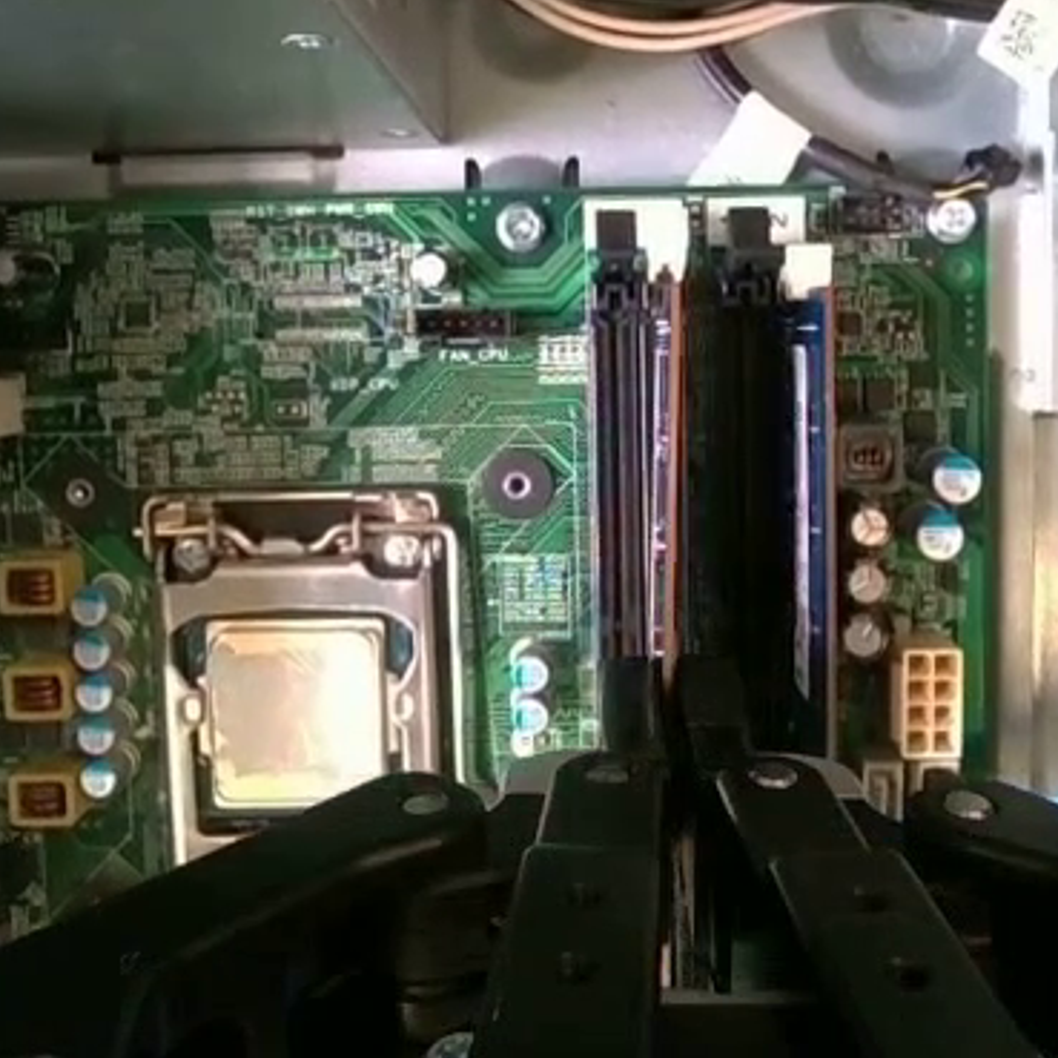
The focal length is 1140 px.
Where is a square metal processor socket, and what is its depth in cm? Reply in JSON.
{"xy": [296, 735], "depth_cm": 19.2}
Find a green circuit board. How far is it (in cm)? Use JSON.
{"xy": [199, 348], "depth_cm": 19.2}
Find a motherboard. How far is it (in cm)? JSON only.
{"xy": [104, 534], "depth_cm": 19.3}
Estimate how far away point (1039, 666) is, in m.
0.210
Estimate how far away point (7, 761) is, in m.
0.196
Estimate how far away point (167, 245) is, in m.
0.191
